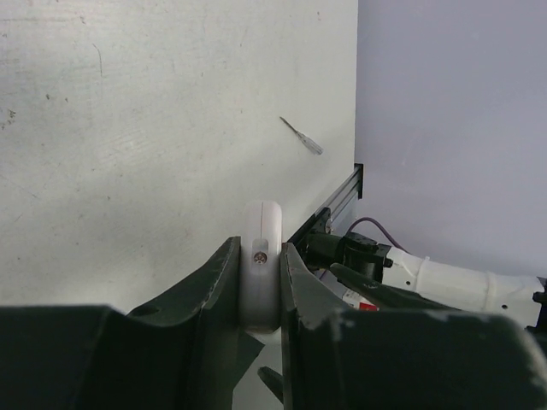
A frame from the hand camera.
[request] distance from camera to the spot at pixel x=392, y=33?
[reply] Estimated at 64.6 centimeters.
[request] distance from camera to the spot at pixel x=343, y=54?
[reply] Estimated at 60.5 centimeters.
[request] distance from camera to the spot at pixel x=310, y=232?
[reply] Estimated at 59.5 centimeters.
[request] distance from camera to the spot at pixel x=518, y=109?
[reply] Estimated at 60.9 centimeters.
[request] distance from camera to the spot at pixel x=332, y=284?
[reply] Estimated at 69.9 centimeters.
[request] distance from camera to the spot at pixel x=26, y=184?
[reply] Estimated at 20.5 centimeters.
